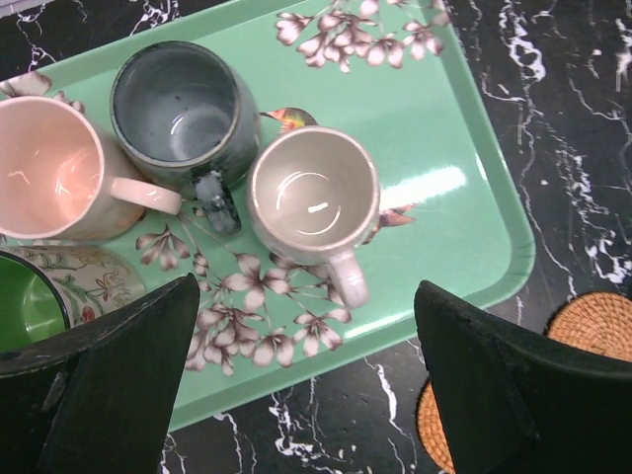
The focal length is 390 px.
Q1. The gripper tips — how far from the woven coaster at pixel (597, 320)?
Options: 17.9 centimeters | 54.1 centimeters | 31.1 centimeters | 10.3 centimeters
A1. 31.1 centimeters

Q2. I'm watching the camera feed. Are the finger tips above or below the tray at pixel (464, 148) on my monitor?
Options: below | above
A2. below

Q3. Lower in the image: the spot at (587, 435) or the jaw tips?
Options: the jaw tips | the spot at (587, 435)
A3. the spot at (587, 435)

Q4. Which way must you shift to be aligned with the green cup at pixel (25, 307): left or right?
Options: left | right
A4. left

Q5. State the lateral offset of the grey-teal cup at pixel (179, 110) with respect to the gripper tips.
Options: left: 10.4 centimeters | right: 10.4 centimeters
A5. left: 10.4 centimeters

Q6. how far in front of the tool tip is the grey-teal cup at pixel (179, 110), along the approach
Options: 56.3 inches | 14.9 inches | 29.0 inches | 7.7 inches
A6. 7.7 inches

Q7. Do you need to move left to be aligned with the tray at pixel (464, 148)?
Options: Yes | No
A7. No

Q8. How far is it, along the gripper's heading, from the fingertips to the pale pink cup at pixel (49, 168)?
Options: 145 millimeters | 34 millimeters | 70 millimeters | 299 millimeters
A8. 145 millimeters

